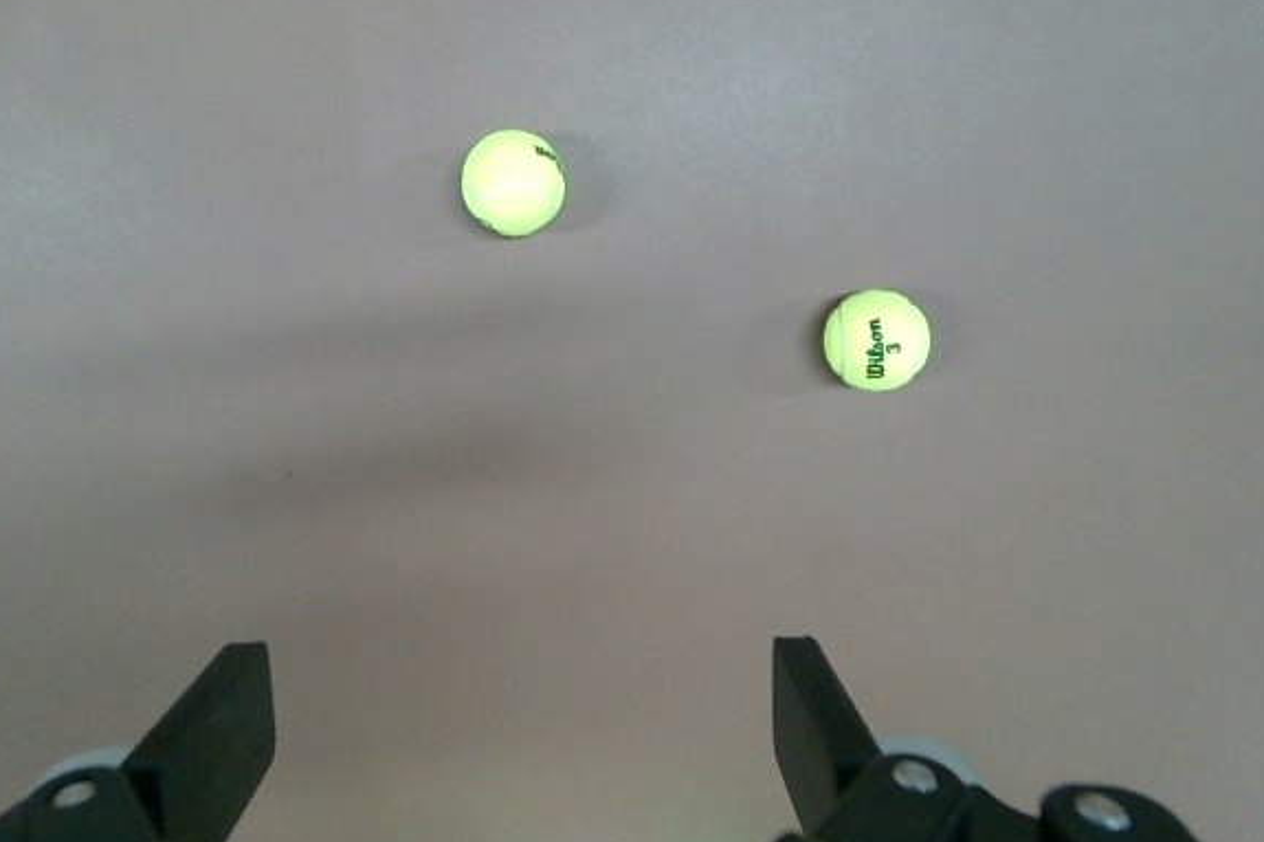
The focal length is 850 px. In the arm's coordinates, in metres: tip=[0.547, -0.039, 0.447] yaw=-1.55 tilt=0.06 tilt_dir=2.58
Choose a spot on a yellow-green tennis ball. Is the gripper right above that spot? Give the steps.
Yellow-green tennis ball: pixel (513, 174)
Where the gripper would land: (579, 322)
Error right in the image ~ -0.039 m
Error up in the image ~ 0.102 m
Image right, in the arm's axes = (cos(yaw), sin(yaw)) = (cos(-1.55), sin(-1.55)) = (0.021, -1.000)
Image up, in the arm's axes = (-sin(yaw), cos(yaw)) = (1.000, 0.021)
Move = error right * image right + error up * image up = -0.039 * (0.021, -1.000) + 0.102 * (1.000, 0.021) = (0.101, 0.041) m
Goal = tip + move = (0.547, -0.039) + (0.101, 0.041) = (0.648, 0.002) m
Length of the move = sqrt(0.101**2 + 0.041**2) = 0.109 m
Lined up (within 0.02 m)? 0.109 >= 0.02, so no
